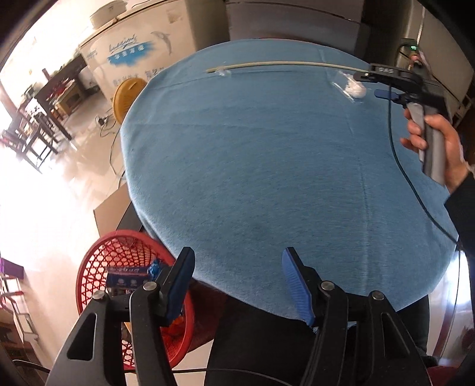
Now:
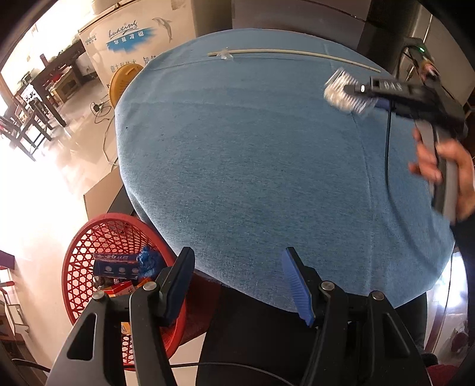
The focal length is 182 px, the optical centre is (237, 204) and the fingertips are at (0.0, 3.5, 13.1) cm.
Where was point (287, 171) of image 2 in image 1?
[283, 188]
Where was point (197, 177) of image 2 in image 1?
[200, 198]
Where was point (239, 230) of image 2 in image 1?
[239, 246]
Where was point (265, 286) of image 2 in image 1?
[265, 296]
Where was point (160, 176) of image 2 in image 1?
[166, 198]
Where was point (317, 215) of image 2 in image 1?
[312, 229]
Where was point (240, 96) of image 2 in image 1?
[237, 114]
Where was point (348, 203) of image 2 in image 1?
[342, 216]
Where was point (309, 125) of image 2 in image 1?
[303, 140]
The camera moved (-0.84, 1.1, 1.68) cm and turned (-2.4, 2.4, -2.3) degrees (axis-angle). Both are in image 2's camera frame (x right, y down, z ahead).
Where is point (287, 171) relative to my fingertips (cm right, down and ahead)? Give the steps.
In image 1: (283, 188)
Lens distortion: small
Without the rotation = (283, 188) rotated by (2.4, -2.4, 2.3) degrees = (276, 182)
Parallax in x = 276 − 287 = -11 px
Pixels from centre = 276 − 237 = 39 px
Depth = (focal length × move right − pixels from centre × move ahead) ÷ parallax = (182 × (-0.84) − 39 × 1.68) ÷ (-11) = (-152.88 − 65.52) ÷ (-11) = -218.4 ÷ (-11) = 19.9 cm
Right of the camera ≈ 5.7 cm
Down from the camera ≈ -3.7 cm
From the fingertips = (right, down, depth) − fingertips = (5.7, -3.7, 19.9) − (0.0, 3.5, 13.1) = (5.7, -7.2, 6.8) cm
Between the fingers? no
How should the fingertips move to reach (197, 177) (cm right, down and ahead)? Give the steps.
In image 1: (200, 198)
Lens distortion: small
Without the rotation = (200, 198) rotated by (2.4, -2.4, 2.3) degrees = (192, 189)
Parallax in y = 189 − 177 = 12 px
Pixels from centre = 189 − 204 = -15 px
Depth = (focal length × move down − pixels from centre × move ahead) ÷ parallax = (182 × 1.1 − (-15) × 1.68) ÷ 12 = (200.2 − (-25.2)) ÷ 12 = 225.4 ÷ 12 = 18.8 cm
Right of the camera = (x − centre x) × depth ÷ focal length = (197 − 237) × 18.8 ÷ 182 = -4.1 cm
Down from the camera = (y − centre y) × depth ÷ focal length = (177 − 204) × 18.8 ÷ 182 = -2.8 cm
From the fingertips = (right, down, depth) − fingertips = (-4.1, -2.8, 18.8) − (0.0, 3.5, 13.1) = (-4.1, -6.3, 5.7) cm
Between the fingers? no
